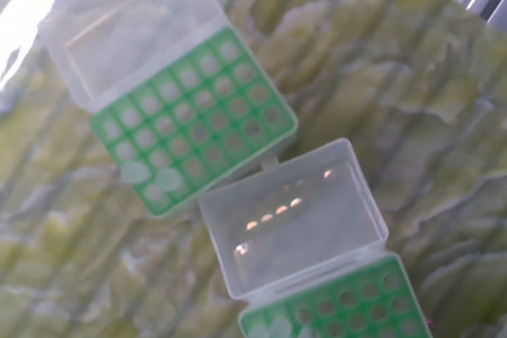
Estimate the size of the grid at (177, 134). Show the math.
Actual size ≈ 12.0 cm
Edge pixels: (121, 172), (264, 77)
Size in pixels = √((264 − 121)² + (172 − 77)²) = 172 px
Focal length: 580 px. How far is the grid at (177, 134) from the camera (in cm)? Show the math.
Depth = focal length × actual size ÷ size in pixels = 580 × 12.0 ÷ 172 = 40.5 cm
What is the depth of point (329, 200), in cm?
54.0
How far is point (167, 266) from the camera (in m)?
0.550
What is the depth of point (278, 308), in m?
0.418
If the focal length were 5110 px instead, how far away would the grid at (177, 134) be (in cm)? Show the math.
Depth = focal length × actual size ÷ size in pixels = 5110 × 12.0 ÷ 172 = 356.5 cm
